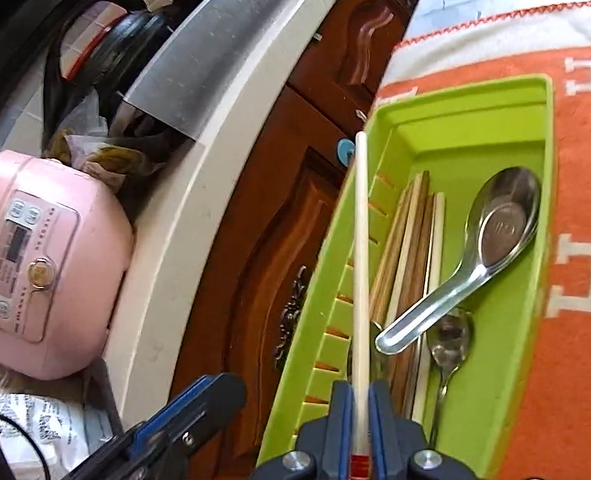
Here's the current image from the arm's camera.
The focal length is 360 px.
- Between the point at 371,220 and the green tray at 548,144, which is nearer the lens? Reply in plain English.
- Of the green tray at 548,144 and the point at 371,220, the shallower in depth is the green tray at 548,144.
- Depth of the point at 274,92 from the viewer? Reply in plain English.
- From where the picture was taken, the point at 274,92 is about 33.7 cm away.
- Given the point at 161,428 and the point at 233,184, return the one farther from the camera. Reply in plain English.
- Of the point at 161,428 and the point at 233,184, the one sitting further away is the point at 233,184.
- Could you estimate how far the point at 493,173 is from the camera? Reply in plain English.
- The point at 493,173 appears at a camera distance of 18.4 cm.
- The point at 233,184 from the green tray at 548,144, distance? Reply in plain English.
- The distance separating the point at 233,184 and the green tray at 548,144 is roughly 24.5 cm.
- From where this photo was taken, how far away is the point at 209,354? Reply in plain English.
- Along the camera's viewing axis, the point at 209,354 is 30.0 cm out.
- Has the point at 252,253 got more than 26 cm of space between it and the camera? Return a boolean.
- True
